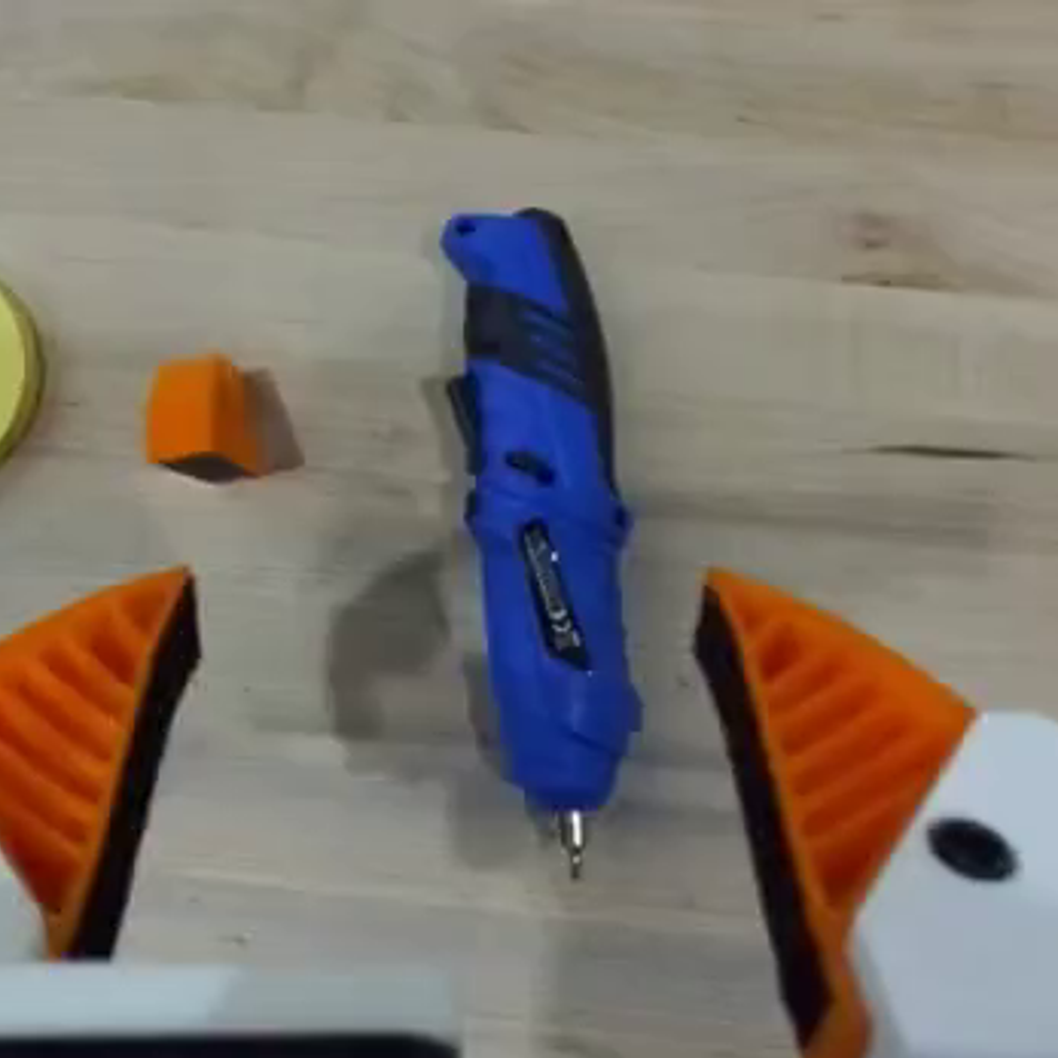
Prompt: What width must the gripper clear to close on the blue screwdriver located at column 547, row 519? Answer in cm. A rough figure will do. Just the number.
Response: 5

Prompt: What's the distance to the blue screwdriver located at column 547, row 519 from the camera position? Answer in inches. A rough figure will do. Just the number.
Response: 15

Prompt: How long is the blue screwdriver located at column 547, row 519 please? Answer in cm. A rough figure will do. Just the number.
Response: 21

